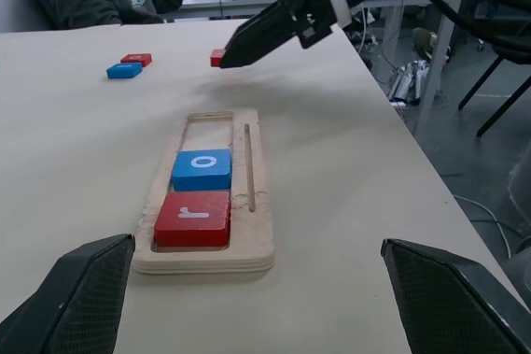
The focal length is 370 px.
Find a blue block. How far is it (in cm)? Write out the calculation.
Location: (200, 170)
Edge pixels: (172, 171), (230, 169)
Span in the image = sqrt((230 - 172)^2 + (171 - 169)^2) = 58 px
True span: about 3.1 cm
Distance from the camera = focal length * true span / span in the image = 370 * 3.1 / 58 = 19.8 cm
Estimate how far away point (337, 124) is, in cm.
26.3
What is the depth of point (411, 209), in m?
0.182
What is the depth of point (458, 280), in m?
0.070
